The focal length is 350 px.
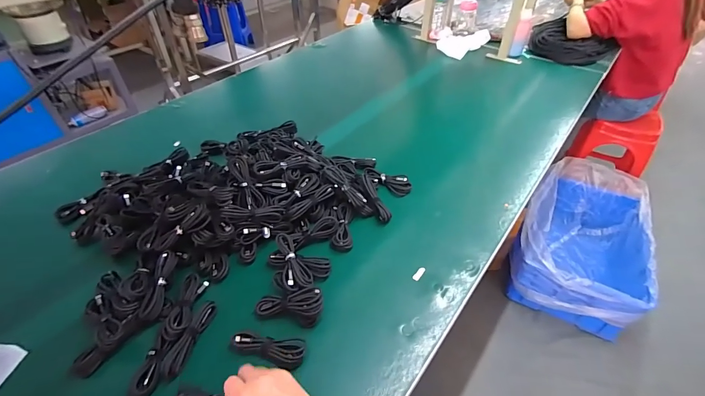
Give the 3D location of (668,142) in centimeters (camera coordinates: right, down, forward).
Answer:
(164.0, -29.0, 179.3)

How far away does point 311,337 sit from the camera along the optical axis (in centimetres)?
51.7

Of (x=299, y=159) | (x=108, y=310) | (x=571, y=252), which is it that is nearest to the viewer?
(x=108, y=310)

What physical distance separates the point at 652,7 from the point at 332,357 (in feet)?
5.141

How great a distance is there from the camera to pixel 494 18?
5.650 feet

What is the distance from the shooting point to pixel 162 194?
2.127 ft

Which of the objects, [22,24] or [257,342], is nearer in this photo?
[257,342]

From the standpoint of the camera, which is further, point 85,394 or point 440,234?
point 440,234

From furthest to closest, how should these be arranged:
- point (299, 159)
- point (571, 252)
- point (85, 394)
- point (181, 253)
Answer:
point (571, 252)
point (299, 159)
point (181, 253)
point (85, 394)

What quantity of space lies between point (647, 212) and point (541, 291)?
0.551 metres

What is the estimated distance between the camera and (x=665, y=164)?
1.813 meters

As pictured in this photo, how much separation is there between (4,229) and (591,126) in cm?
206.1

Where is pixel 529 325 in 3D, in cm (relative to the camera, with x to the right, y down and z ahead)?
(66.3, 47.8, 129.9)

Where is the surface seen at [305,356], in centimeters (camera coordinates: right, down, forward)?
(-6.7, 22.6, 49.1)

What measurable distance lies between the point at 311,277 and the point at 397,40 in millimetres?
1436

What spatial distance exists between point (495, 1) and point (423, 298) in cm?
193.7

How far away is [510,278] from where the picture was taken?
55.09 inches

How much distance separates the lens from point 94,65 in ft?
6.533

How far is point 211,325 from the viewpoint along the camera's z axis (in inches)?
21.19

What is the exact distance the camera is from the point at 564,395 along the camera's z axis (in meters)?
1.198

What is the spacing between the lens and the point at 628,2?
124.5 centimetres

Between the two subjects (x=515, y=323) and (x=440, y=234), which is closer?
(x=515, y=323)

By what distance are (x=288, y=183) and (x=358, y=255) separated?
198 millimetres
